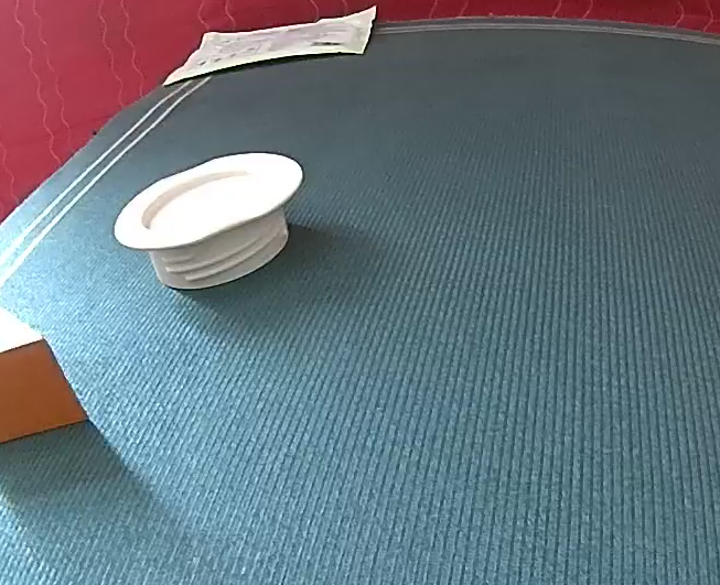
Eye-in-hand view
Prompt: Along the viewing direction, how far away is the spot at (202, 312)? [metres]
Response: 0.215

Prompt: In this photo, does the spot at (616, 142) lie less than 0.6 meters from the point the shot was taken from? True or false?
Response: true

Prompt: Is the spot at (292, 524) or the spot at (169, 267) the nearer one?
Response: spot at (292, 524)

Prompt: How much more distant than the spot at (161, 551) is the spot at (656, 122)? [metres]
Response: 0.169

Prompt: Please report the distance between the lens and the spot at (504, 578). [metres]
Response: 0.120

